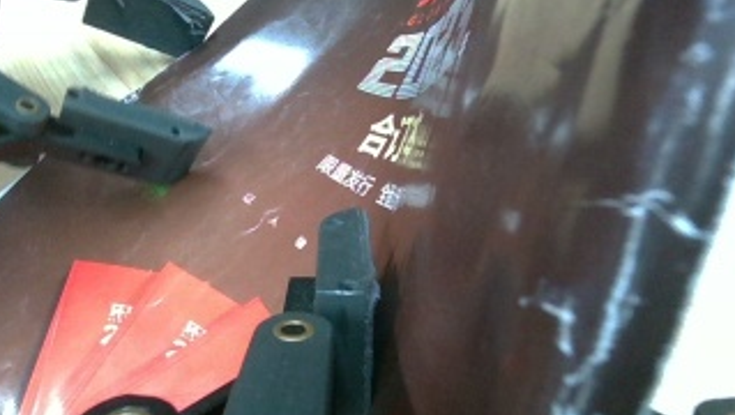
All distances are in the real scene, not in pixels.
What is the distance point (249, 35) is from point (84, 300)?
113 mm

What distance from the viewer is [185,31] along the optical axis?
0.598ft

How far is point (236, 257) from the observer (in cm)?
14.1

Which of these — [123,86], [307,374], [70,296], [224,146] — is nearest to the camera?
[307,374]

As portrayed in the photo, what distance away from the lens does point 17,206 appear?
6.43 inches

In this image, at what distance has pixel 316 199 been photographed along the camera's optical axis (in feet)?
0.489

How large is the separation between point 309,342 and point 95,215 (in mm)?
122

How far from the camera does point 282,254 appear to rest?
0.454 feet

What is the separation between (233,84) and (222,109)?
0.039 feet

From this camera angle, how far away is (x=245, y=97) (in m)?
0.178

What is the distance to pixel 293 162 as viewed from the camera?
161mm

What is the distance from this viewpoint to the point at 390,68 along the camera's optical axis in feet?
0.556

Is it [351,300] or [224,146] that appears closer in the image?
[351,300]

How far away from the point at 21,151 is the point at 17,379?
0.208 feet

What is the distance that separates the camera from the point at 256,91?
179mm

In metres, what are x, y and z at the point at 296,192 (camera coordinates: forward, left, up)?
(0.153, 0.022, 0.004)

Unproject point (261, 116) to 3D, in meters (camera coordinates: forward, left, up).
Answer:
(0.173, 0.037, 0.032)

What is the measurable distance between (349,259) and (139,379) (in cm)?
6.7

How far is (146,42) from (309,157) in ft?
0.267

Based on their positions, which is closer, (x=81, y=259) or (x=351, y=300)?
(x=351, y=300)

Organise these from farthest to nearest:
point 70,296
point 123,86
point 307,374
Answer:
point 123,86, point 70,296, point 307,374

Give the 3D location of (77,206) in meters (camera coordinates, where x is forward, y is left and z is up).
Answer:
(0.161, 0.096, 0.000)
